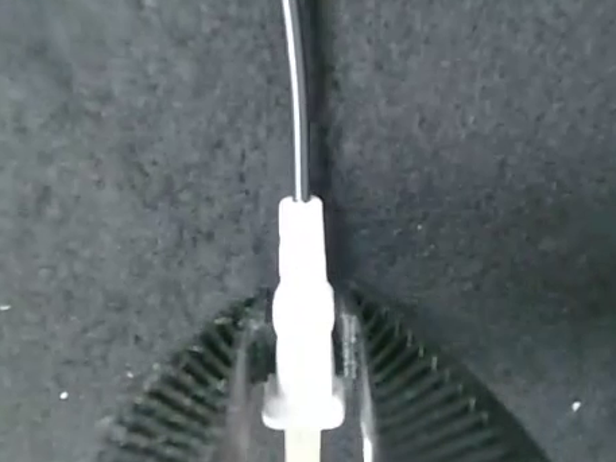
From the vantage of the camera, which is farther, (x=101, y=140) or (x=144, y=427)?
(x=101, y=140)

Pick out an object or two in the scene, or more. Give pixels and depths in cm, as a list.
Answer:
- white plug (301, 373): 11.7 cm

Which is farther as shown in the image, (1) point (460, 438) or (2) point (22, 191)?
(2) point (22, 191)

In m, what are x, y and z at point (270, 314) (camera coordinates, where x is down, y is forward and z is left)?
(0.016, 0.118, 0.007)

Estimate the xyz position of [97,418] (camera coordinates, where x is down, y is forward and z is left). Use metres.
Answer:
(0.041, 0.138, 0.046)

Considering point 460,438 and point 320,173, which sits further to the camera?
point 320,173

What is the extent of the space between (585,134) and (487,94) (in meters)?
0.019

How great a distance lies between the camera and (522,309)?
0.121m

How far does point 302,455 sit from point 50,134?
7.7 centimetres

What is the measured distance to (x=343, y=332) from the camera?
12.0cm

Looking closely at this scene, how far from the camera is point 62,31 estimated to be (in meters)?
0.105

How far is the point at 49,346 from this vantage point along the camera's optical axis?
0.431 feet

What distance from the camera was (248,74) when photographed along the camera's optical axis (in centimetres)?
10.5

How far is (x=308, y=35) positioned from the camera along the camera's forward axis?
0.335 feet

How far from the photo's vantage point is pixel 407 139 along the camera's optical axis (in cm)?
10.8

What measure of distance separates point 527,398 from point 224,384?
0.068 m

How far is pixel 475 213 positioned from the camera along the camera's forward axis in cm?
11.3

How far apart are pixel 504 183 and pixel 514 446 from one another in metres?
0.047
